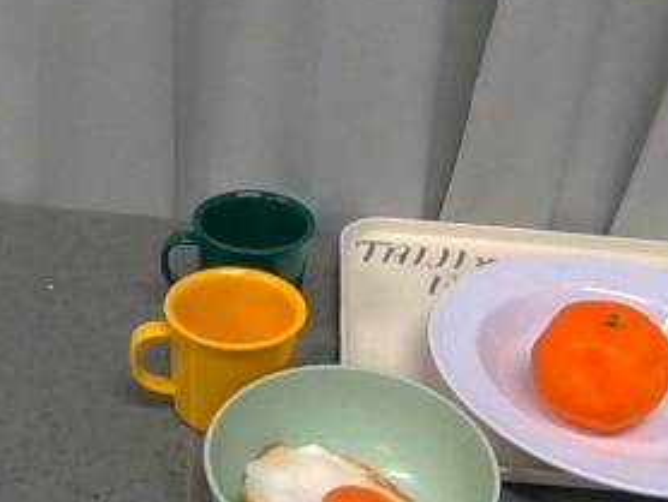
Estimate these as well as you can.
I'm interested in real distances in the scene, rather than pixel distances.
<question>What is the direct line distance between the spot at [49, 147] and the spot at [628, 176]?</question>
<answer>43.2 cm.</answer>
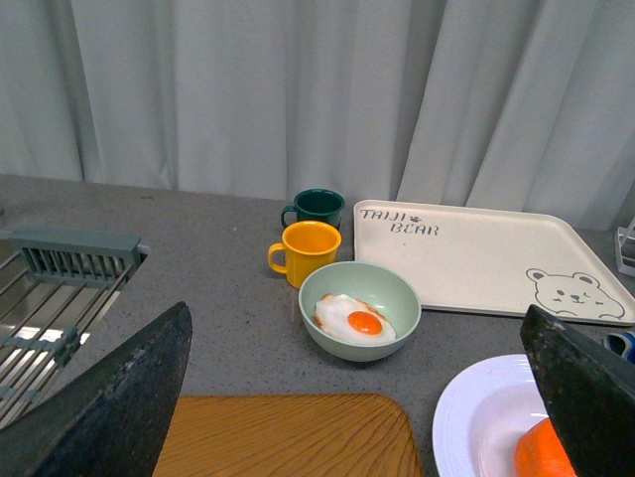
<question>What is the direct line distance between the spot at [517, 72] and the spot at [333, 214]?</question>
<answer>34.3 cm.</answer>
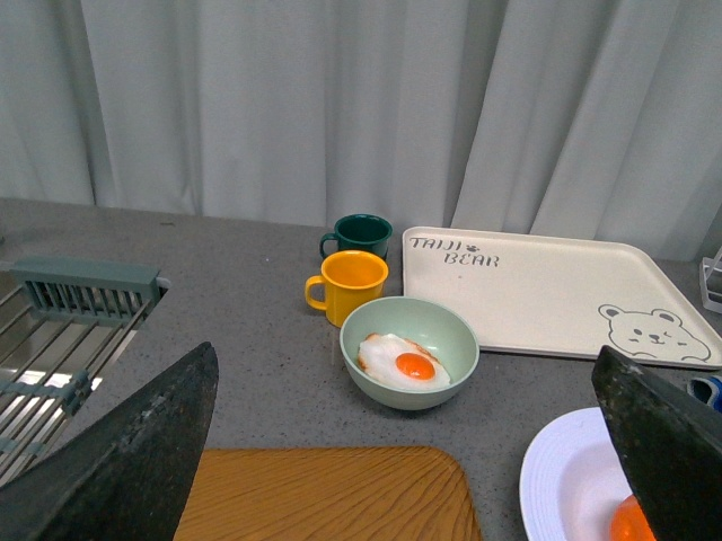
<question>What is the direct line distance between the spot at [379, 133] and the spot at [207, 457]?</question>
<answer>48.4 cm.</answer>
